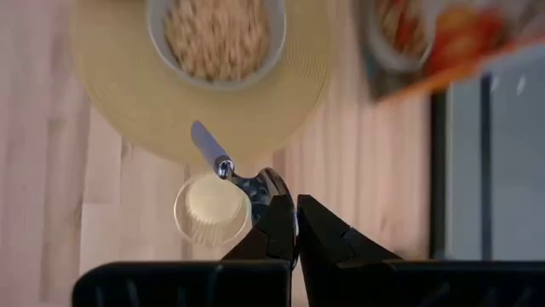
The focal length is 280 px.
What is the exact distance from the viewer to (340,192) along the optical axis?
439mm

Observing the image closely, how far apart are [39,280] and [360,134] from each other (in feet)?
1.622

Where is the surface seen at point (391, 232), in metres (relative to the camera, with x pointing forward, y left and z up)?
(0.457, -0.202, -0.128)

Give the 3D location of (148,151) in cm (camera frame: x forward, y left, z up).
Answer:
(38.1, 16.7, 0.5)

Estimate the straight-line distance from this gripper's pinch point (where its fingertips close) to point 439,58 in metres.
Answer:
0.280

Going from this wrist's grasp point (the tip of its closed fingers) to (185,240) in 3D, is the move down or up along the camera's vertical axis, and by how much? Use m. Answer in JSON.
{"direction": "down", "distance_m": 0.103}

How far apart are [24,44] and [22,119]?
9.7 centimetres

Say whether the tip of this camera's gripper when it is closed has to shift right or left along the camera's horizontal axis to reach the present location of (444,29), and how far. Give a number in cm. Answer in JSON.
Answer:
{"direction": "right", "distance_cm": 16.7}

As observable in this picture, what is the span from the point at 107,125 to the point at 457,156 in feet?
1.824

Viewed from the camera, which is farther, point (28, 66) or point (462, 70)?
point (28, 66)

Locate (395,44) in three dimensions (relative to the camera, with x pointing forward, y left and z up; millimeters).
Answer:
(350, -160, 141)

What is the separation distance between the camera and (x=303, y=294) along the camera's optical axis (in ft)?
1.396

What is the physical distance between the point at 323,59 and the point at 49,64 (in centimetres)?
38.1

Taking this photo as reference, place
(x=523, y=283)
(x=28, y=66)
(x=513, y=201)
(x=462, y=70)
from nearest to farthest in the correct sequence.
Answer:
(x=523, y=283) → (x=462, y=70) → (x=28, y=66) → (x=513, y=201)

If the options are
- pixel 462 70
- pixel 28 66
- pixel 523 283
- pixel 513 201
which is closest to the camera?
pixel 523 283

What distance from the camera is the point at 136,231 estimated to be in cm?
37.8

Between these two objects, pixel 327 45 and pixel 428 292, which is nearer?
pixel 428 292

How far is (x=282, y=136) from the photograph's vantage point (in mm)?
419

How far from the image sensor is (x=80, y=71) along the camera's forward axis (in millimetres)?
365

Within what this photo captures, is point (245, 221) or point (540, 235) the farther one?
point (540, 235)

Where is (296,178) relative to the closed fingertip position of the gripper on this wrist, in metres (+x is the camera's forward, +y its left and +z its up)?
(0.316, -0.031, -0.018)

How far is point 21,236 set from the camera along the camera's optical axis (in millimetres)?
351

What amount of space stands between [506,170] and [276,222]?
0.602 meters

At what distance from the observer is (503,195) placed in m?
0.499

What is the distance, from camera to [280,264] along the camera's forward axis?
36 mm

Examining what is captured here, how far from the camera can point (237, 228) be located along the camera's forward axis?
40.6cm

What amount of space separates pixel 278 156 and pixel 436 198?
0.282m
